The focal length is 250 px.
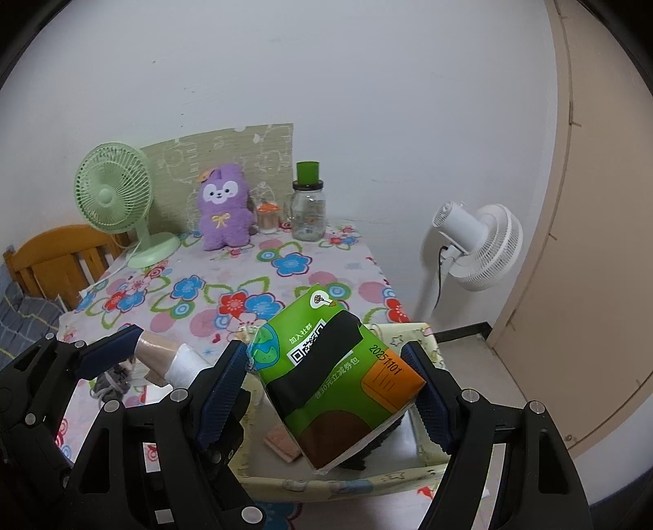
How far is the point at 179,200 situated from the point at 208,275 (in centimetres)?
31.8

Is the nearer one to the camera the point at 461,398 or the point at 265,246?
the point at 461,398

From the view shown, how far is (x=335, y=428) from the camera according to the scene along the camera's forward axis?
0.261 feet

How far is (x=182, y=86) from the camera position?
43.8 cm

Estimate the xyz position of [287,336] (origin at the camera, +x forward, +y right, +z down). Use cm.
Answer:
(11.3, -1.7, 2.7)

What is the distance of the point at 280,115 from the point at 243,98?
0.11 metres

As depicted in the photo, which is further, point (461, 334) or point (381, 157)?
point (461, 334)

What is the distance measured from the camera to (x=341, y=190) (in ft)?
2.30

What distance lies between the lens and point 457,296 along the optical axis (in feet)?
3.43

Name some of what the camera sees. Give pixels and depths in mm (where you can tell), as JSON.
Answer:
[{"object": "flowered table", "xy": [286, 261], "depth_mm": 536}, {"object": "glass jar", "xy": [309, 214]}, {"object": "green fan", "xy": [116, 190], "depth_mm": 371}, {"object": "green tissue pack", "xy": [339, 379], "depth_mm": 91}, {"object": "pale yellow fabric box", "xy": [347, 485], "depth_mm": 122}, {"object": "purple plush toy", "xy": [225, 208], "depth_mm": 556}]

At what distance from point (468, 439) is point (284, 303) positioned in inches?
15.40

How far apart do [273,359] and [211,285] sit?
40.8cm

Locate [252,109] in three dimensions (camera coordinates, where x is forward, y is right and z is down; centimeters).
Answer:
(52.9, -18.9, -44.4)

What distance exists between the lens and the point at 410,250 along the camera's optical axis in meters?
0.85

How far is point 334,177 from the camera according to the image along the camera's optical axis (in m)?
0.68

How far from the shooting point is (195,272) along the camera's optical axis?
1.649 ft

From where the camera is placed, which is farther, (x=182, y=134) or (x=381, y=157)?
(x=381, y=157)

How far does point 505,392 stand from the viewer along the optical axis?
954mm
